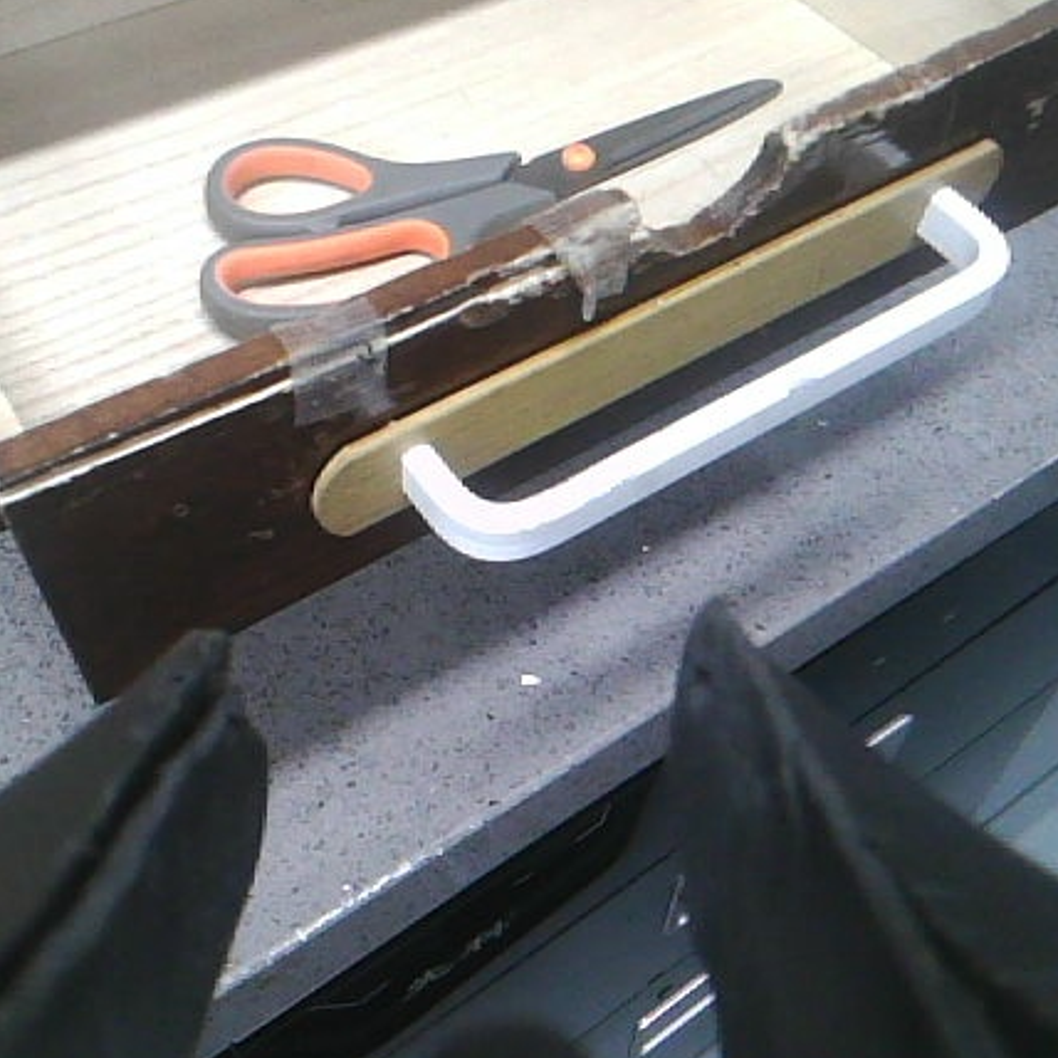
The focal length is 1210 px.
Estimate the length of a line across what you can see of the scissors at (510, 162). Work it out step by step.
Real size ≈ 18.3 cm
Edges: (231, 242), (780, 85)
Apparent size = √((780 − 231)² + (242 − 85)²) = 571 px
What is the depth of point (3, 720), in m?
0.381
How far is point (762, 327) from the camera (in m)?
0.308
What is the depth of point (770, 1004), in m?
0.095
